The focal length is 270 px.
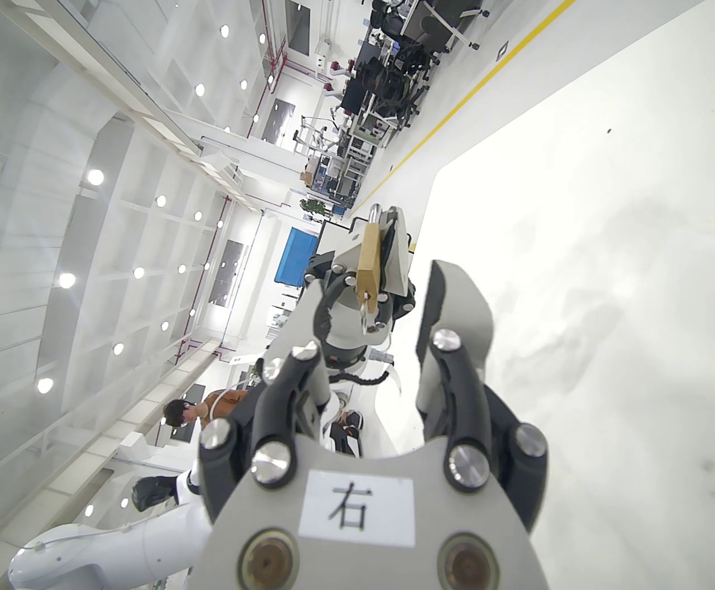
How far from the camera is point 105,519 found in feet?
10.49

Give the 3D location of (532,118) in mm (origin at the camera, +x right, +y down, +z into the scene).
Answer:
(227, -227, 367)

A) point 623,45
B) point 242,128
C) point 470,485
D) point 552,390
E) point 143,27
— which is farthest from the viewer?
point 242,128

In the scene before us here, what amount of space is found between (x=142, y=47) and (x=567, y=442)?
16.280 feet

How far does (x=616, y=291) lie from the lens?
0.21 meters

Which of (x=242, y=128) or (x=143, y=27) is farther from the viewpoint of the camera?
(x=242, y=128)

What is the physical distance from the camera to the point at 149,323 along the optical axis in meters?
4.64

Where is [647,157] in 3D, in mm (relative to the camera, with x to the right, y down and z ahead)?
(233, -104, 213)

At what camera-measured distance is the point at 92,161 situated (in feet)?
9.35

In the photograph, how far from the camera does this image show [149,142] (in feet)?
11.92

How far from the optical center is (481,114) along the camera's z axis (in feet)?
6.83

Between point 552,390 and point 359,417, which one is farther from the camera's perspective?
point 359,417

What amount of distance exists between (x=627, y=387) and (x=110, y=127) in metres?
4.78

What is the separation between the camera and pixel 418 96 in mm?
4078

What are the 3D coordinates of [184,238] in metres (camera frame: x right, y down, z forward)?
(-3.662, -0.844, 5.090)

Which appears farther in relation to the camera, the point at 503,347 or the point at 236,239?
the point at 236,239

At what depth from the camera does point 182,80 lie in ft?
12.27

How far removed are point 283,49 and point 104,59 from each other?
180.79 inches

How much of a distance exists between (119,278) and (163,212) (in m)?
1.31

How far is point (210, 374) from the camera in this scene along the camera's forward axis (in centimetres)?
570.4

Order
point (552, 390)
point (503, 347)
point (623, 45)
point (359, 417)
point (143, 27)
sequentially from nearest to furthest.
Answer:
point (552, 390), point (503, 347), point (623, 45), point (359, 417), point (143, 27)

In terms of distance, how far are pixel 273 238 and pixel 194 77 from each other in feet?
10.36

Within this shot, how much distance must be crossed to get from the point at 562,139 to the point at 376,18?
185.20 inches
